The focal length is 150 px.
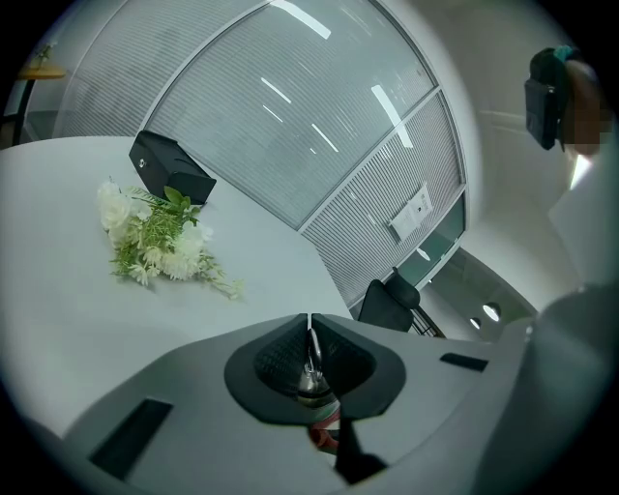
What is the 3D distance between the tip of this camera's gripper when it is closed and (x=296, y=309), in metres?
0.232

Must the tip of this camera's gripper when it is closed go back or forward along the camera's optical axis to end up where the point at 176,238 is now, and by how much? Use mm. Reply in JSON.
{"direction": "forward", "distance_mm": 43}

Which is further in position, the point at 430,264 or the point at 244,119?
the point at 430,264

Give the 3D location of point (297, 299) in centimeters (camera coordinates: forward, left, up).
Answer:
(35.5, 2.7, -13.8)

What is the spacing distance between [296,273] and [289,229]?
400 millimetres

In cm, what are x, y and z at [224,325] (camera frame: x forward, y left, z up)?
(17.5, 11.8, -11.5)

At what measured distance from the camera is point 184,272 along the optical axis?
0.539ft

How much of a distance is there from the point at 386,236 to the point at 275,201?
926mm

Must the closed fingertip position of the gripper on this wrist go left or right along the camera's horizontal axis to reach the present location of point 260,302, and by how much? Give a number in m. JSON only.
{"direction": "left", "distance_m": 0.098}

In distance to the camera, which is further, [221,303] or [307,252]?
[307,252]

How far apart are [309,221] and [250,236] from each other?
0.508 metres

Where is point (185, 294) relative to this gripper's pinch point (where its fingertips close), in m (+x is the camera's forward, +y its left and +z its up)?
(0.051, 0.178, -0.016)

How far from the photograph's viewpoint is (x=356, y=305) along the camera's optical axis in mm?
1531

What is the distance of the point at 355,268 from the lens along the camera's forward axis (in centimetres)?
122.9

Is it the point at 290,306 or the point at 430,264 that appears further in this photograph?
the point at 430,264

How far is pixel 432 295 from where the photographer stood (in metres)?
2.982

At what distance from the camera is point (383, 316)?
0.742 metres

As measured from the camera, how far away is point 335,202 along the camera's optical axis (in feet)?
2.899

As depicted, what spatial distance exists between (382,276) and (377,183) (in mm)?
963

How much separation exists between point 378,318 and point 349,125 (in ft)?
3.611

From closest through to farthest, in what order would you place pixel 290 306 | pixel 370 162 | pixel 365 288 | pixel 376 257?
1. pixel 290 306
2. pixel 370 162
3. pixel 376 257
4. pixel 365 288

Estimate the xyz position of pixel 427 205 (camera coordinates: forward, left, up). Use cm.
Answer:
(106.4, -105.4, 34.6)

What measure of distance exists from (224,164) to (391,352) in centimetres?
86.3

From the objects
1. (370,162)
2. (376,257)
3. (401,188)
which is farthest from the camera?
(376,257)

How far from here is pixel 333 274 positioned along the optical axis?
1193mm

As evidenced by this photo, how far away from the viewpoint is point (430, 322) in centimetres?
160.1

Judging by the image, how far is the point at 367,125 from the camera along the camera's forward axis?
0.678 meters
